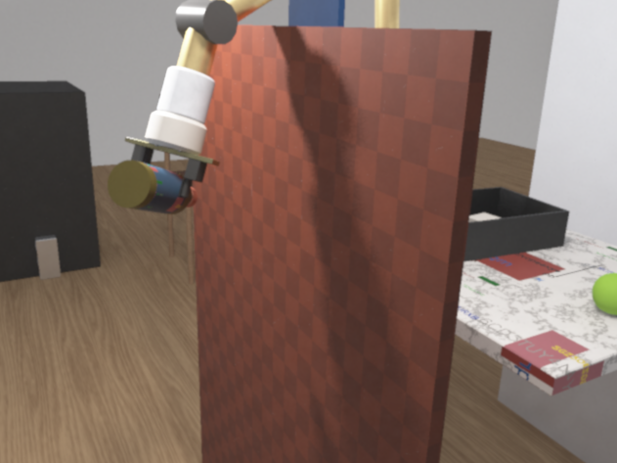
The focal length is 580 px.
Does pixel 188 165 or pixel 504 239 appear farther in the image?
pixel 504 239

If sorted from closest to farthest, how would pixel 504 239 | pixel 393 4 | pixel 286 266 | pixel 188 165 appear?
pixel 188 165, pixel 286 266, pixel 393 4, pixel 504 239

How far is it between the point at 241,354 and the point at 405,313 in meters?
0.543

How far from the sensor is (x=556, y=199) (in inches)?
65.20

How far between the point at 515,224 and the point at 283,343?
1.658 feet

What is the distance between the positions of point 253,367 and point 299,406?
0.175 meters

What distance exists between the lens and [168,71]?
738mm

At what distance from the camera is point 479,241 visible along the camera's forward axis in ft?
3.514

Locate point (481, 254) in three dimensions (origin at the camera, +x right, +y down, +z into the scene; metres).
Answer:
(0.324, 0.044, 1.084)

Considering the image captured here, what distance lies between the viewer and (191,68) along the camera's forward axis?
735 millimetres

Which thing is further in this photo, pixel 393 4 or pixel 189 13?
pixel 393 4

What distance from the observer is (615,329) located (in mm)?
836

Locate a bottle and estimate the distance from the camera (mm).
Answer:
(148, 188), 680 mm

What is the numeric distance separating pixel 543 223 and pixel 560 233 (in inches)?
2.29

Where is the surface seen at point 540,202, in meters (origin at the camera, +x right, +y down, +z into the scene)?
(0.483, -0.061, 1.204)

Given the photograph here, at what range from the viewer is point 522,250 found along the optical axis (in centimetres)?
112.3

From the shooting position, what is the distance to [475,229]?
1058 mm

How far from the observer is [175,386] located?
2008mm
